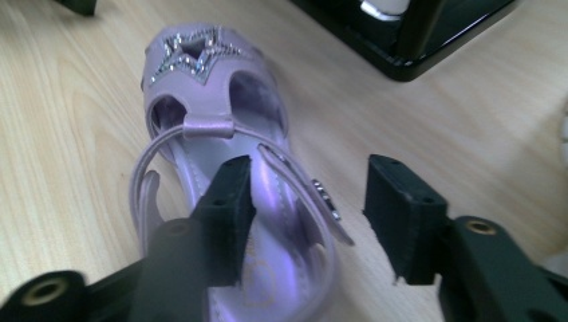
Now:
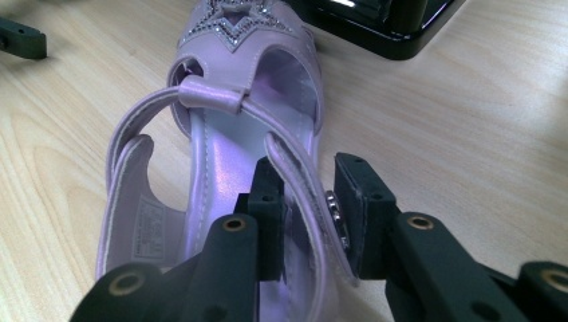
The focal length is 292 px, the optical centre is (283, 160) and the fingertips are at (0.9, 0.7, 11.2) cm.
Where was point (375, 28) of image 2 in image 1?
[383, 48]
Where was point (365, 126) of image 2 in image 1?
[352, 132]
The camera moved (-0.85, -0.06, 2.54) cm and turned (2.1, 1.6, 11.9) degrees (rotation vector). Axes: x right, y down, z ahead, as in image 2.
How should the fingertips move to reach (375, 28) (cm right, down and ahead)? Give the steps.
In image 1: (383, 48)
Lens distortion: small
With the camera's turn undone = (383, 48) rotated by (-2.1, -1.6, -11.9) degrees = (349, 44)
Disparity in x = 349 − 375 = -26 px
Pixels from centre = 349 − 283 = 66 px
Depth = (focal length × move right − pixels from centre × move ahead) / disparity = (292 × (-0.85) − 66 × 2.54) / (-26) = (-248.2 − 167.64) / (-26) = -415.84 / (-26) = 16.0 cm
Right of the camera = (x − centre x) × depth / focal length = (375 − 283) × 16.0 / 292 = 5.0 cm
Down from the camera = (y − centre y) × depth / focal length = (28 − 160) × 16.0 / 292 = -7.2 cm
From the fingertips = (right, down, depth) − fingertips = (5.0, -7.2, 16.0) − (0.9, 0.7, 11.2) = (4.1, -7.9, 4.8) cm
Would closing now pinch that exact spot? no
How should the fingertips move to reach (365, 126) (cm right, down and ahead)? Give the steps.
In image 1: (352, 132)
Lens distortion: small
With the camera's turn undone = (352, 132) rotated by (-2.1, -1.6, -11.9) degrees = (337, 130)
Disparity in x = 337 − 365 = -28 px
Pixels from centre = 337 − 283 = 54 px
Depth = (focal length × move right − pixels from centre × move ahead) / disparity = (292 × (-0.85) − 54 × 2.54) / (-28) = (-248.2 − 137.16) / (-28) = -385.36 / (-28) = 13.8 cm
Right of the camera = (x − centre x) × depth / focal length = (365 − 283) × 13.8 / 292 = 3.9 cm
Down from the camera = (y − centre y) × depth / focal length = (126 − 160) × 13.8 / 292 = -1.6 cm
From the fingertips = (right, down, depth) − fingertips = (3.9, -1.6, 13.8) − (0.9, 0.7, 11.2) = (3.0, -2.3, 2.6) cm
Would closing now pinch that exact spot? no
